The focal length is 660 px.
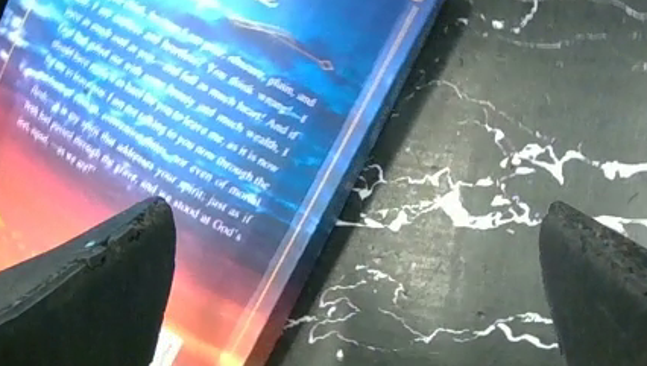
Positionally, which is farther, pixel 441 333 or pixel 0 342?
pixel 441 333

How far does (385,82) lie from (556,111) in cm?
6.4

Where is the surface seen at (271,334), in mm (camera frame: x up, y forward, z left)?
(-51, 229, 17)

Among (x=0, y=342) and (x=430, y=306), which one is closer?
(x=0, y=342)

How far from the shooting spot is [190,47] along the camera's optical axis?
232mm

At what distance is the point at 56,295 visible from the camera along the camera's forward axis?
9.5cm

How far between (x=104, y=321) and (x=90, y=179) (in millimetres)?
142

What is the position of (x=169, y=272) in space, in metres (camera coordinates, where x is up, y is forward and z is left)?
(-0.019, 0.148, 0.033)

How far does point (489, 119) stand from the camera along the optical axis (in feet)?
0.79

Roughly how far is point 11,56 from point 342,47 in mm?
125

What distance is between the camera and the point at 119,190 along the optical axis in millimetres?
240

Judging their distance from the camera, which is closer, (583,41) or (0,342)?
(0,342)

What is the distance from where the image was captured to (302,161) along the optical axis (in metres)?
0.23

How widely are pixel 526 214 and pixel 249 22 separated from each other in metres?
0.12

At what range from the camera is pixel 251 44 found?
22.8cm

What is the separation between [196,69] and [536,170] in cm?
12.6

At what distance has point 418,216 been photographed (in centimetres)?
23.9

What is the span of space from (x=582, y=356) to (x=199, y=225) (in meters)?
0.14

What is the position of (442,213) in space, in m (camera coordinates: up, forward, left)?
(-0.011, 0.237, -0.043)

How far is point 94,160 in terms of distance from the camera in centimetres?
24.2

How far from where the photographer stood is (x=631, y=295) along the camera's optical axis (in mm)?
96
